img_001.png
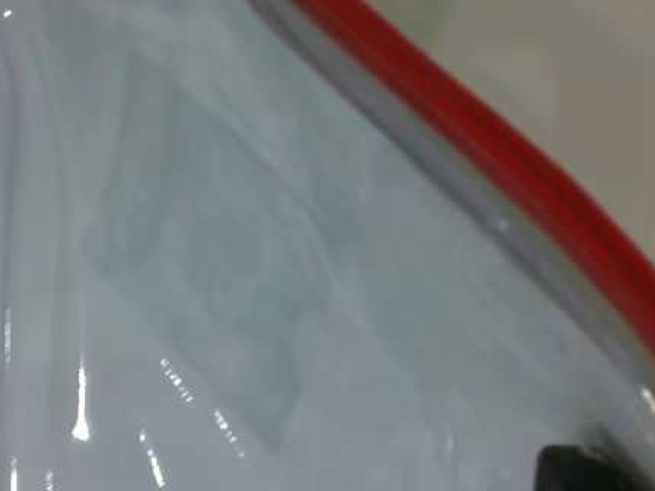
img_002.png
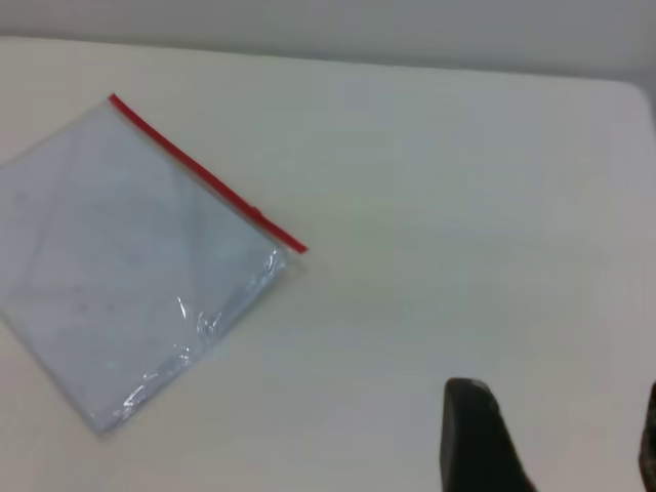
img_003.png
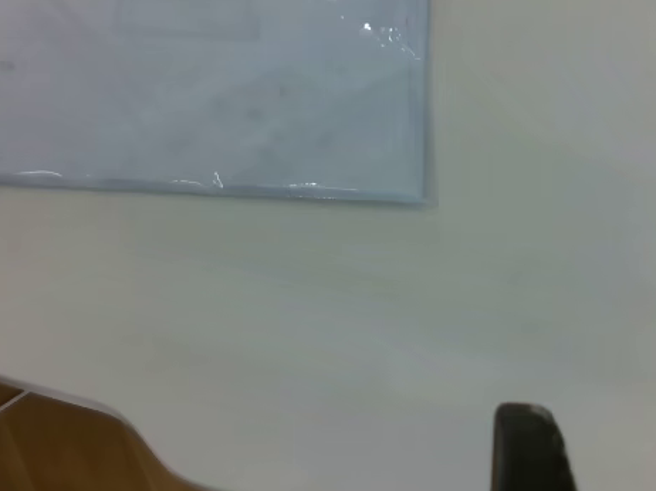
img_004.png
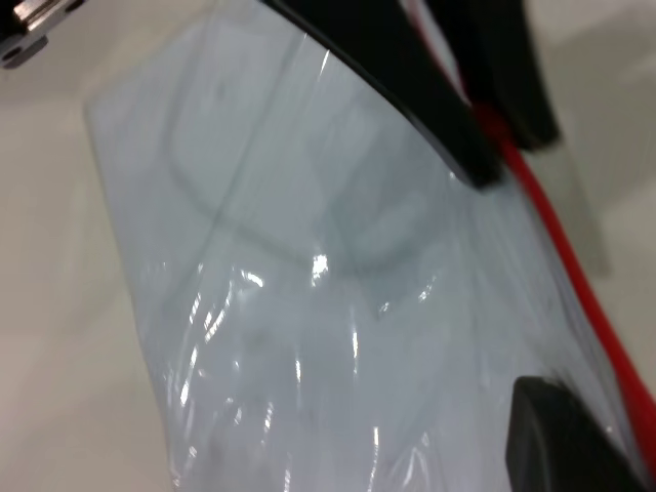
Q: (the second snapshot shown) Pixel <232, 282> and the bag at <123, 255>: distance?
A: 10.9 cm
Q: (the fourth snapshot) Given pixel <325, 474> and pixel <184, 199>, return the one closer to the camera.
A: Pixel <325, 474>
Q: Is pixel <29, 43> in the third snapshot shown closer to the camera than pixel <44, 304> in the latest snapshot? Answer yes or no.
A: No
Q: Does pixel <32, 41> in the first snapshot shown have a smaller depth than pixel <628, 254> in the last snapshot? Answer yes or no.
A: No
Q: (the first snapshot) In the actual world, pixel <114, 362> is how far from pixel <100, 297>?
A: 2.1 cm
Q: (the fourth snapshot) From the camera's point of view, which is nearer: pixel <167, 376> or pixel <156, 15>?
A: Pixel <167, 376>
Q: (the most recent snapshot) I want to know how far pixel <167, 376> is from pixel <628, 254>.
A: 19.2 cm
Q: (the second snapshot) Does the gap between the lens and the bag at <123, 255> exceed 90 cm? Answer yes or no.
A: No
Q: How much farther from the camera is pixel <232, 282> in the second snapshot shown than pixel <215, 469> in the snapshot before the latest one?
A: 12.7 cm
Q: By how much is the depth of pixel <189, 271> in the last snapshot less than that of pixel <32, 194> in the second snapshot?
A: 34.4 cm
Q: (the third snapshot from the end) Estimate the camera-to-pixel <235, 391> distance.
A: 52.1 cm
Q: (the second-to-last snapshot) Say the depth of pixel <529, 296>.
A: 48.7 cm
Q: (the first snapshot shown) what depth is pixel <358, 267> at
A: 24.2 cm
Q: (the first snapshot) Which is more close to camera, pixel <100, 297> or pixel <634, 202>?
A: Pixel <634, 202>
